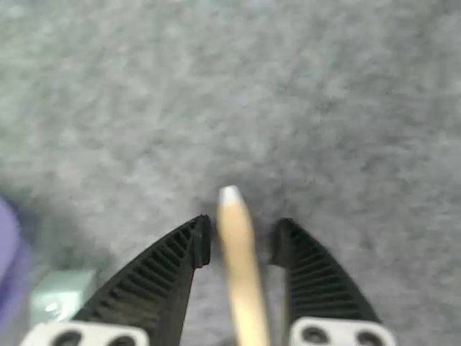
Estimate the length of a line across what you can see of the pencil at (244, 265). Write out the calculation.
True span ~ 1.2 cm
Edges: (225, 269), (257, 264)
Apparent span = sqrt((257 - 225)**2 + (269 - 264)**2) = 32 px
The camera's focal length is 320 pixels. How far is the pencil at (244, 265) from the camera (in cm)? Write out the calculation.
Distance = focal length * true span / apparent span = 320 * 1.2 / 32 = 12.0 cm
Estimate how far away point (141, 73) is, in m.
0.114
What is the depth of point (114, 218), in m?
0.120
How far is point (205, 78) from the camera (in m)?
0.115
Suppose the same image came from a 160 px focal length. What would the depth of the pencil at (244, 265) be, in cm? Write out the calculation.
Distance = focal length * true span / apparent span = 160 * 1.2 / 32 = 6.0 cm
